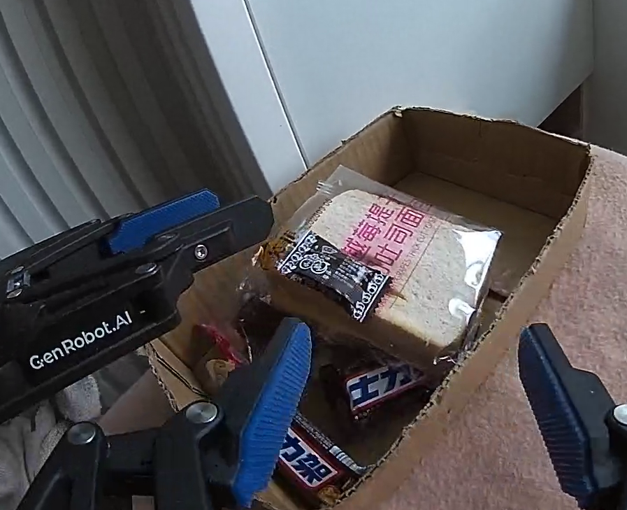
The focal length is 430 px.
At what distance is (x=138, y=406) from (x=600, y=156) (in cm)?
41.3

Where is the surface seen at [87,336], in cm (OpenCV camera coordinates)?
(-6.2, 2.3, 10.4)

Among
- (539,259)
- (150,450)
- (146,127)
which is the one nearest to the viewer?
(150,450)

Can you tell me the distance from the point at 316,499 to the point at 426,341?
0.09 meters

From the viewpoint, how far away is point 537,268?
17.6 cm

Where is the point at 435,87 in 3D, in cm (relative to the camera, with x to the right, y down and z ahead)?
(12.0, -17.1, 40.4)

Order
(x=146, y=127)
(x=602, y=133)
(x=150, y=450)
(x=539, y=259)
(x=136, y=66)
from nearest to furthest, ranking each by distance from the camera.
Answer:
(x=150, y=450) < (x=539, y=259) < (x=136, y=66) < (x=146, y=127) < (x=602, y=133)

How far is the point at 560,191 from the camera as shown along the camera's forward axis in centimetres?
24.7

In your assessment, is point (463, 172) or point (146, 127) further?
point (146, 127)

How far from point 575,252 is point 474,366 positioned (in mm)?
133

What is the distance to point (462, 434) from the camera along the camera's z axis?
0.19 metres

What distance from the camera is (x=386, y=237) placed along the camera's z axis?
218mm

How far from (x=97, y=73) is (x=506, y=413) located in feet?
1.32

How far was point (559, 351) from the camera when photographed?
3.52 inches

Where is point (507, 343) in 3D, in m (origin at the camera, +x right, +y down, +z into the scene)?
(0.099, 0.048, 0.205)

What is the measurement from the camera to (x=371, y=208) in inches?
9.07

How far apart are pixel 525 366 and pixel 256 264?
15.0cm

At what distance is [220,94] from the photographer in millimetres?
281

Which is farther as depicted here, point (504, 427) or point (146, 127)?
point (146, 127)

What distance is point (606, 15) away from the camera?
1.728 feet

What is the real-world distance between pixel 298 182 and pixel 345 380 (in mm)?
142

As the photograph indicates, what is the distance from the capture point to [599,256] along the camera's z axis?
9.14 inches

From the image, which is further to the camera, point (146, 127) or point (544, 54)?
point (544, 54)
